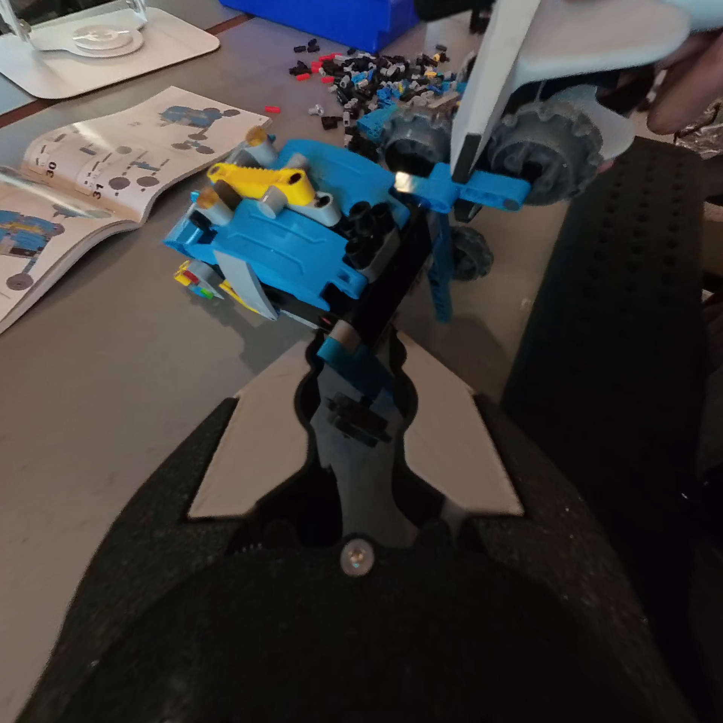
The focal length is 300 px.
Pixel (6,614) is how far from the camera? Approx. 12.9 cm
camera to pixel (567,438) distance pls Approx. 16.2 cm
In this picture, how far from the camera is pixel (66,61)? Approx. 33.8 cm
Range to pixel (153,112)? Approx. 30.7 cm
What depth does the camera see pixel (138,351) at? Approx. 18.9 cm
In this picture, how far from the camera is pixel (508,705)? Approx. 3.8 cm
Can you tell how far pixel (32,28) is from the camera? Approx. 36.2 cm
